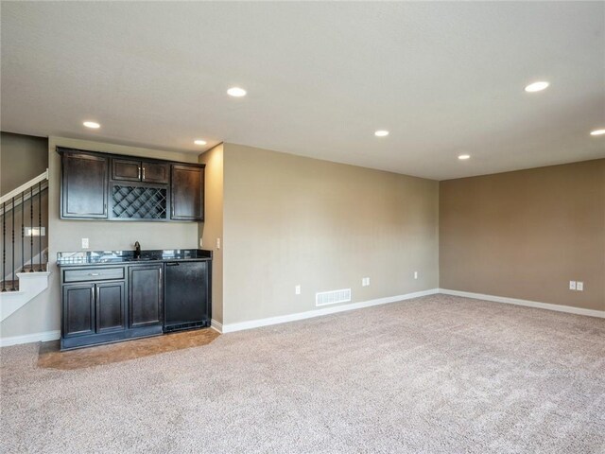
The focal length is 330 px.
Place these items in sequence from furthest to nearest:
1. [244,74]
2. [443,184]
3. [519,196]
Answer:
[443,184] → [519,196] → [244,74]

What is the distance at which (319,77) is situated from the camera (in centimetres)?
254

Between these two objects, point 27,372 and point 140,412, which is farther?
point 27,372

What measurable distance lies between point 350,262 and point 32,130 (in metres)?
4.67

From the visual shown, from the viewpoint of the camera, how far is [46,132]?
3951mm

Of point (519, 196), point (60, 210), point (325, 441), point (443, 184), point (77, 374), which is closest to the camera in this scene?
point (325, 441)

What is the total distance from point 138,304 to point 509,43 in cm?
440

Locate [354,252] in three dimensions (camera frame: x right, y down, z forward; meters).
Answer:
(0.88, 0.43, 5.75)

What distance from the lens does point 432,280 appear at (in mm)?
7148

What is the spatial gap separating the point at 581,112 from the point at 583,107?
14cm

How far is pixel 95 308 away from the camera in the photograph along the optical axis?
3.86 meters

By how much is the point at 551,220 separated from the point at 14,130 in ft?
25.6

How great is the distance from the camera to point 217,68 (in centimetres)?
240

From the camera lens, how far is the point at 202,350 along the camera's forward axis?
3.67 meters

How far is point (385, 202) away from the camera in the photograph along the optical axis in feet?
20.6

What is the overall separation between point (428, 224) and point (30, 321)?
680 cm

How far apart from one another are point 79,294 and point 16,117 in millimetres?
1962

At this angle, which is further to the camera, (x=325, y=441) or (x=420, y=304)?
(x=420, y=304)

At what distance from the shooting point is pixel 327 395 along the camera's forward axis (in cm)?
263

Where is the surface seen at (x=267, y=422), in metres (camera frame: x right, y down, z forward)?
(-0.24, 1.33, 2.27)

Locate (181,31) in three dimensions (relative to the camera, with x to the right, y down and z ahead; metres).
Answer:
(-0.71, -1.15, 1.96)

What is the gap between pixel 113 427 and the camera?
7.24 feet
